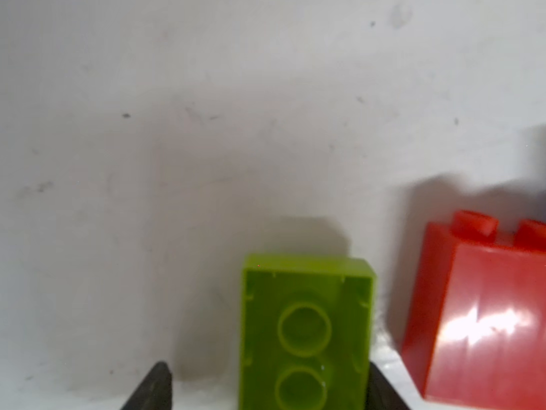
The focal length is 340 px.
Relative to the camera, point (84,364) sits at a depth of 4.0 in.
In this image, the depth of point (494,373) is roughly 3.4 in.
Measured from the camera, point (55,154) is 3.5 in away.
Point (227,277) lies at roughly 3.8 in from the camera.
